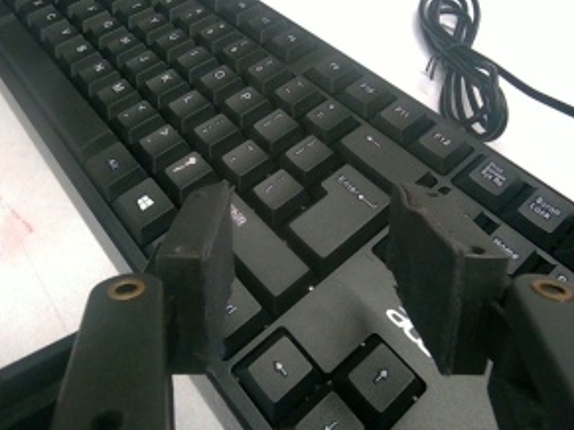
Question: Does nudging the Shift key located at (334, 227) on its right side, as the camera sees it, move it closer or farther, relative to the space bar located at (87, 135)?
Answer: Closer.

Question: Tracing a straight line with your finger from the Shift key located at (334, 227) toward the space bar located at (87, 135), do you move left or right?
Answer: Left.

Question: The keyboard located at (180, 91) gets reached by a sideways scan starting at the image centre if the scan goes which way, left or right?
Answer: Left.

